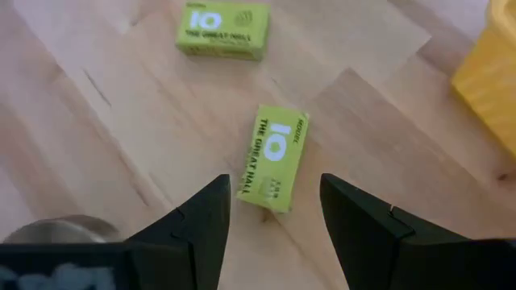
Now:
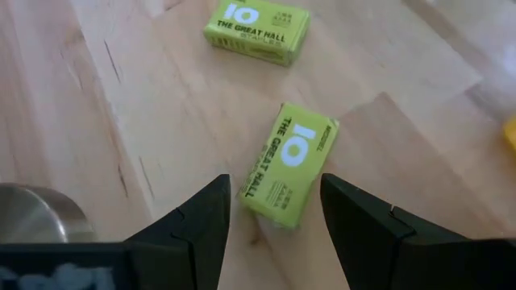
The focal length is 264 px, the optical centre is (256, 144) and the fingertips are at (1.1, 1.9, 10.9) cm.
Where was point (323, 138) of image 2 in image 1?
[297, 130]
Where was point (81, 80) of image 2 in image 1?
[73, 112]
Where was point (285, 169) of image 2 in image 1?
[271, 164]
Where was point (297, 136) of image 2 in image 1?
[275, 134]
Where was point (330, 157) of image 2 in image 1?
[311, 137]
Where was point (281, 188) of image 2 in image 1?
[270, 181]
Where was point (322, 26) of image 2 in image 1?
[283, 13]
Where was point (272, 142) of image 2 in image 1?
[255, 143]
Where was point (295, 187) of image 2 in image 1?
[282, 178]
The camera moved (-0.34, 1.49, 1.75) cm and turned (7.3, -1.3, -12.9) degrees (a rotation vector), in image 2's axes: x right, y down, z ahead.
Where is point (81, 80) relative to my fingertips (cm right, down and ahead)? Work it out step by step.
Match in image 1: (73, 112)
Lens distortion: small
Without the rotation = (73, 112) rotated by (-7.3, 1.3, 12.9) degrees = (92, 108)
Shift in y = 108 - 80 = 28 px
Pixels from centre = 108 - 144 = -36 px
Depth = (focal length * move down - pixels from centre * move ahead) / shift = (264 * 1.49 - (-36) * 1.75) / 28 = (393.36 - (-63)) / 28 = 456.36 / 28 = 16.3 cm
Right of the camera: about -11.0 cm
Down from the camera: about -4.0 cm
From the fingertips = (right, down, depth) - fingertips = (-11.0, -4.0, 16.3) - (1.1, 1.9, 10.9) = (-12.1, -5.9, 5.4) cm
Would the fingertips close on that exact spot? no
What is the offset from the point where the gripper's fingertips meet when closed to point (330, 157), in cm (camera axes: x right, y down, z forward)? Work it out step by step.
Match in image 1: (311, 137)
Lens distortion: small
Without the rotation = (311, 137) rotated by (-7.3, 1.3, 12.9) degrees = (314, 184)
Shift in y = 184 - 157 = 27 px
Pixels from centre = 184 - 144 = 40 px
Depth = (focal length * move down - pixels from centre * move ahead) / shift = (264 * 1.49 - 40 * 1.75) / 27 = (393.36 - 70) / 27 = 323.36 / 27 = 12.0 cm
Right of the camera = (x - centre x) * depth / focal length = (330 - 256) * 12.0 / 264 = 3.4 cm
Down from the camera = (y - centre y) * depth / focal length = (157 - 144) * 12.0 / 264 = 0.6 cm
From the fingertips = (right, down, depth) - fingertips = (3.4, 0.6, 12.0) - (1.1, 1.9, 10.9) = (2.3, -1.3, 1.1) cm
Would the fingertips close on that exact spot? maybe
